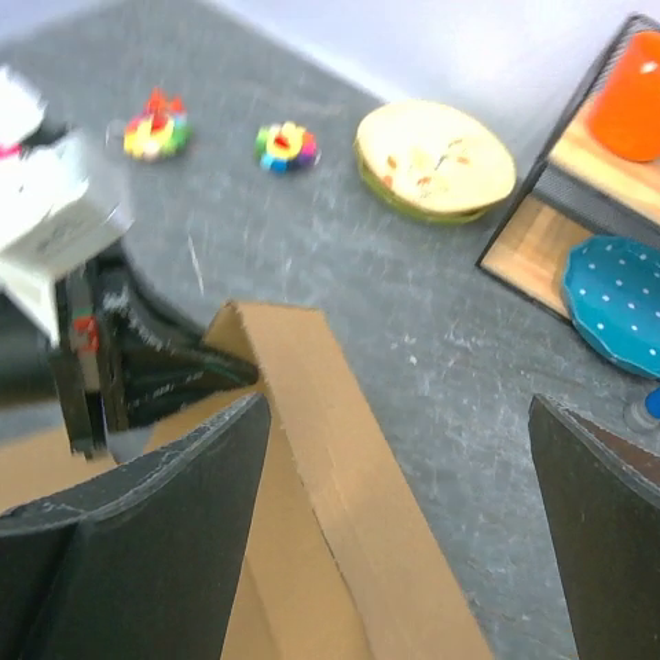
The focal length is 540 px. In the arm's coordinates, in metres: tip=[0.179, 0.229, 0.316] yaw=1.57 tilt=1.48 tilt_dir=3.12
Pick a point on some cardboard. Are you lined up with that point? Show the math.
Cardboard: pixel (347, 578)
Where the gripper would land, going straight down: (341, 517)
Offset right in the picture: about 0.003 m
Offset up in the picture: about -0.025 m
Picture right, in the arm's axes = (cos(yaw), sin(yaw)) = (cos(1.57), sin(1.57)) = (0.001, 1.000)
Picture up, in the arm's axes = (-sin(yaw), cos(yaw)) = (-1.000, 0.001)
Move = offset right * picture right + offset up * picture up = 0.003 * (0.001, 1.000) + (-0.025) * (-1.000, 0.001) = (0.025, 0.003) m
Goal = tip + move = (0.179, 0.229) + (0.025, 0.003) = (0.204, 0.232) m
Distance to move = sqrt(0.025^2 + 0.003^2) = 0.025 m
Lined up (within 0.02 m)? 0.025 >= 0.02, so no
